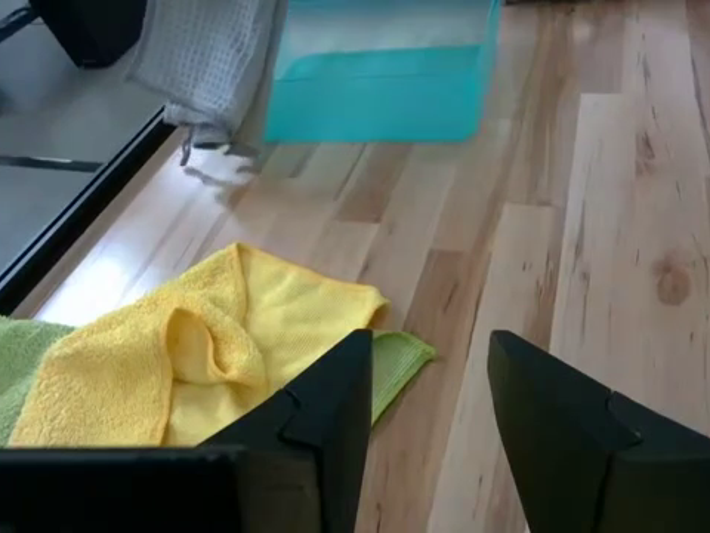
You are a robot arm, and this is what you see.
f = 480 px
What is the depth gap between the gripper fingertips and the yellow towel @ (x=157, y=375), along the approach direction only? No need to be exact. 143 millimetres
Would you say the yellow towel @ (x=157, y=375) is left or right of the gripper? Left
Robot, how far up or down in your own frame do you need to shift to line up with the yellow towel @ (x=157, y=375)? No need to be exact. 96 millimetres down
